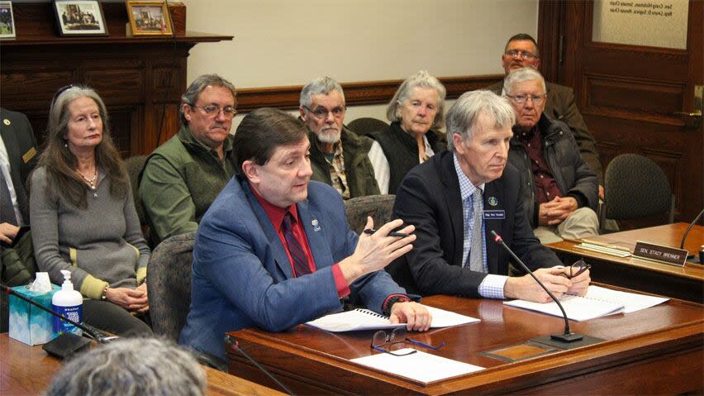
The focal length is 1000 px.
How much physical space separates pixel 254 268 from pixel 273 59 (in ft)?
11.2

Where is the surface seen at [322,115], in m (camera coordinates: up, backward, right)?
(0.38, -4.59, -0.13)

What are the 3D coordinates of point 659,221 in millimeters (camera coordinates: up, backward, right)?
(-152, -6570, 2026)

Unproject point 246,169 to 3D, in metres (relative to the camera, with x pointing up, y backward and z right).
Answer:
(0.08, -2.76, -0.29)

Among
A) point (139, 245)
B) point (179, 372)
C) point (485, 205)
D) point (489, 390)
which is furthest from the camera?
point (139, 245)

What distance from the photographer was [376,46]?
6.34 meters

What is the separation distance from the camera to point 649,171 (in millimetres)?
5164

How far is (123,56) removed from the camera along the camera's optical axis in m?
4.89

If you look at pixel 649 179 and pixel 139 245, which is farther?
pixel 649 179

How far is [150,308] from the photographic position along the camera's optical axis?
281 centimetres

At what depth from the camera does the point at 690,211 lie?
6.42 meters

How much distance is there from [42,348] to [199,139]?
1813 mm

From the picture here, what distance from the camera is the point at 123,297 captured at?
3.65 meters

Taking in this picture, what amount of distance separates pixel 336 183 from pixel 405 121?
54 centimetres

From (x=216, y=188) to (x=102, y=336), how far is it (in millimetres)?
1715

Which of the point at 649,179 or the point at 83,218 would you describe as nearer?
the point at 83,218

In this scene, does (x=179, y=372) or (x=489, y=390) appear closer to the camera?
(x=179, y=372)

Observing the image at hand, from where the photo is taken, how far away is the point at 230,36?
5.23 m

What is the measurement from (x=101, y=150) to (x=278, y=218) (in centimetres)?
138

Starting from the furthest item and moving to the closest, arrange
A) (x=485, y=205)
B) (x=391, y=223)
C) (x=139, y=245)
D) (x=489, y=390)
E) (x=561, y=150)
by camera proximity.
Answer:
(x=561, y=150)
(x=139, y=245)
(x=485, y=205)
(x=391, y=223)
(x=489, y=390)

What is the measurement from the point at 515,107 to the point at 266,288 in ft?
8.78

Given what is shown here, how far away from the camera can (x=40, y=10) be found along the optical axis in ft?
15.2

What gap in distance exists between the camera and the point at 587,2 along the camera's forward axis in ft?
22.7
